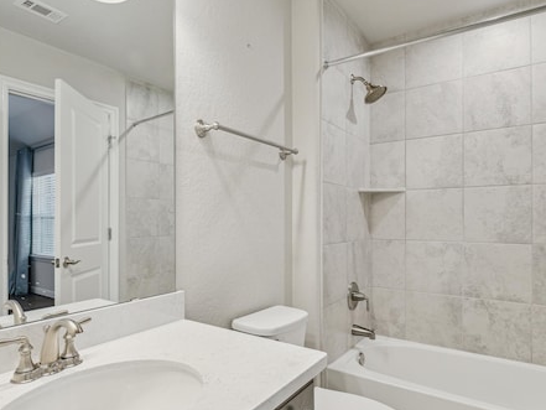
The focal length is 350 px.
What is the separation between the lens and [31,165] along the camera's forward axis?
842 millimetres

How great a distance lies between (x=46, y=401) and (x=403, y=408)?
166 centimetres

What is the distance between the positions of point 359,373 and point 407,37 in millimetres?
2209

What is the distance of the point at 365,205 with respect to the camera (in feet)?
8.30

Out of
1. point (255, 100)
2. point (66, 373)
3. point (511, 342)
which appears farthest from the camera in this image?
point (511, 342)

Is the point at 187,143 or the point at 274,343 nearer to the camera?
the point at 274,343

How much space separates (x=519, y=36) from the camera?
2181 mm

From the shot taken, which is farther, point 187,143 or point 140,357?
point 187,143

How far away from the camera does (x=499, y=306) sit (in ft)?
7.09

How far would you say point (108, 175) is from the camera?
1.04 meters

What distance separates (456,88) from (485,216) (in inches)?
32.2

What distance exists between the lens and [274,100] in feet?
5.96

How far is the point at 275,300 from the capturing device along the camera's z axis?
1.76 meters

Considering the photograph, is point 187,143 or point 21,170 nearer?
point 21,170

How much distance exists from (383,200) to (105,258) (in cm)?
199

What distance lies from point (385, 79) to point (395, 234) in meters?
1.09

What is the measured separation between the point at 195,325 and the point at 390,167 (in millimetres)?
1884

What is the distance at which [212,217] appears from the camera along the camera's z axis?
4.56ft

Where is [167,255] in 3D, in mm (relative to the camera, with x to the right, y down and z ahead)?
(-369, 178, 1197)

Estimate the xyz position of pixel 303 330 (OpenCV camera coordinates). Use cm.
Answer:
(14, 57, 160)

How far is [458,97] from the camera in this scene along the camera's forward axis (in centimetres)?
234

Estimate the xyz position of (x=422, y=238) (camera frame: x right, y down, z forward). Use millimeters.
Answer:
(983, 227, 2402)

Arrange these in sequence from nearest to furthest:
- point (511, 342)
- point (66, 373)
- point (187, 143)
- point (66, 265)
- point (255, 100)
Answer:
point (66, 373), point (66, 265), point (187, 143), point (255, 100), point (511, 342)
